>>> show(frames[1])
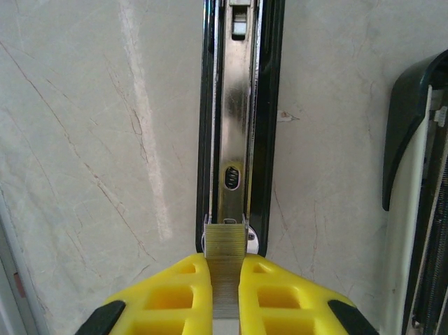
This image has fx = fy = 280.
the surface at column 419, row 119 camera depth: 9 cm
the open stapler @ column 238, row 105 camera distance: 9 cm
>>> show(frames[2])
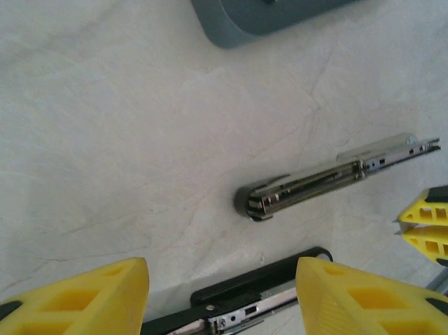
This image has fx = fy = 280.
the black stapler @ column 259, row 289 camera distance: 22 cm
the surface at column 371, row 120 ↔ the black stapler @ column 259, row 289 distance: 24 cm
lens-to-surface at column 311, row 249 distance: 27 cm
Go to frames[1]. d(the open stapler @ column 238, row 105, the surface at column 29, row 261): 17 cm
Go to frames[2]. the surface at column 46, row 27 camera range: 17 cm
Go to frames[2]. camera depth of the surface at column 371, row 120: 32 cm
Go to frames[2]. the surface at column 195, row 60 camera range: 21 cm
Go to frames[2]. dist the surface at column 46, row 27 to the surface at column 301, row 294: 20 cm
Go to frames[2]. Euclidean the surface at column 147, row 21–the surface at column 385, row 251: 36 cm
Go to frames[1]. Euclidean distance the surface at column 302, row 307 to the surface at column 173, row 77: 11 cm
